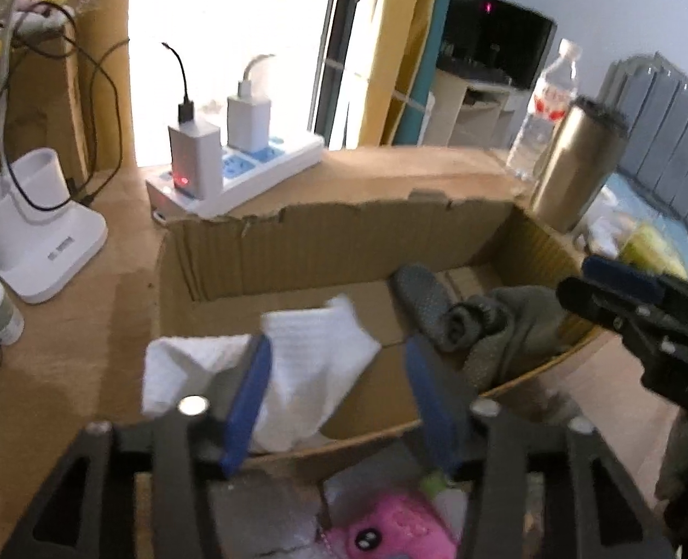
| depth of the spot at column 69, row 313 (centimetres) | 18 |
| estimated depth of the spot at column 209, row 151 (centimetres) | 22 |
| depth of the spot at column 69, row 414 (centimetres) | 14 |
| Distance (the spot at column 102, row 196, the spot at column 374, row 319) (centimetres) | 28 |
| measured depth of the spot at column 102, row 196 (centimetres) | 26 |
